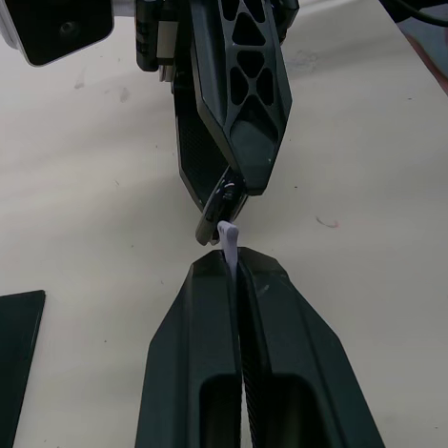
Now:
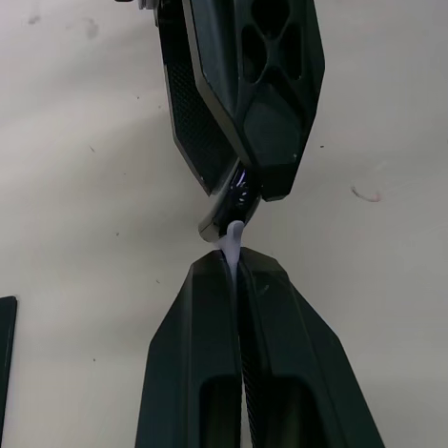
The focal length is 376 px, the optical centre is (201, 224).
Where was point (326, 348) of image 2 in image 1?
on the gripper
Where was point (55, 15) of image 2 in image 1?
[96, 83]
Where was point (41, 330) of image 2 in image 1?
[63, 319]
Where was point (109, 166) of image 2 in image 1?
[129, 196]
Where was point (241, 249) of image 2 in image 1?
on the gripper
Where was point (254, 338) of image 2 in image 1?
on the gripper
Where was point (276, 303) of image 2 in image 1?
on the gripper
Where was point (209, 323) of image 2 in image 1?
on the gripper
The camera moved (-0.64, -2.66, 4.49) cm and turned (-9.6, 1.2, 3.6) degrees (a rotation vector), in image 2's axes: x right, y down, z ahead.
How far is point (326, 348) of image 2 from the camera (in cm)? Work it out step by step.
Match in image 1: it moves with the camera, so can't triangulate
Depth ≈ 6.4 cm
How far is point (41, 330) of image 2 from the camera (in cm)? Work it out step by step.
Match in image 1: (63, 319)
Lens distortion: small
Corrected for the turn = (63, 319) rotated by (9.6, -1.2, -3.6) degrees = (62, 263)
Disparity in y = 263 − 330 = -67 px
Pixels from centre = 263 − 224 = 39 px
Depth = (focal length × move down − pixels from centre × move ahead) ÷ disparity = (376 × (-2.66) − 39 × 4.49) ÷ (-67) = (-1000.16 − 175.11) ÷ (-67) = -1175.27 ÷ (-67) = 17.5 cm
